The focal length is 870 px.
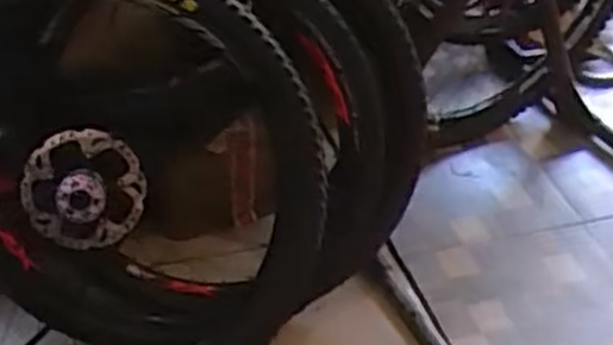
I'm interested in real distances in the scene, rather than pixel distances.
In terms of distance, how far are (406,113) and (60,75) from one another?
533 millimetres

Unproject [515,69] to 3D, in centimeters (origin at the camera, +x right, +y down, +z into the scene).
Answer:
(47.7, -23.4, 197.7)

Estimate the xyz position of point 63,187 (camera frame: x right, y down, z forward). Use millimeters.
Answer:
(-332, 20, 1181)

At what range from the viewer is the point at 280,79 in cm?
123.2

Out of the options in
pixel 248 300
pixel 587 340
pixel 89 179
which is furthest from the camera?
pixel 587 340

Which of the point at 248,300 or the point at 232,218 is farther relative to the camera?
the point at 232,218

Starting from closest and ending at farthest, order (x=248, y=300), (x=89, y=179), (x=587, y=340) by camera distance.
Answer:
(x=89, y=179) < (x=248, y=300) < (x=587, y=340)

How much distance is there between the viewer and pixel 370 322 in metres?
1.493

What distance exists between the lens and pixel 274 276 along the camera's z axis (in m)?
1.302

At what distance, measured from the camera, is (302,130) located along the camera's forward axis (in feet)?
4.278

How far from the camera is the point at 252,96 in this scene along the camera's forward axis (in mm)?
1304

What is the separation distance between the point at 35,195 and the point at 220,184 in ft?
1.219

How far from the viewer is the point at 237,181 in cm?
149.8

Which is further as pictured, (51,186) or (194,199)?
(194,199)

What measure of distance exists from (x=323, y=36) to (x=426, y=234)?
55.3 cm

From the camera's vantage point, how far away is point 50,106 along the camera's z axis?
137.5 centimetres

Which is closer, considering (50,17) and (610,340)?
(50,17)

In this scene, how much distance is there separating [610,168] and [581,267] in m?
0.324

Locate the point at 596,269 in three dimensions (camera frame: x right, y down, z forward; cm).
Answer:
(54.7, 18.3, 163.3)

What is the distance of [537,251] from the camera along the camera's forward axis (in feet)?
5.471

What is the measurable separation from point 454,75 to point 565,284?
627mm

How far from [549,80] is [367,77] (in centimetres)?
76.4

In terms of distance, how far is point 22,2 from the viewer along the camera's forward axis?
3.849 ft
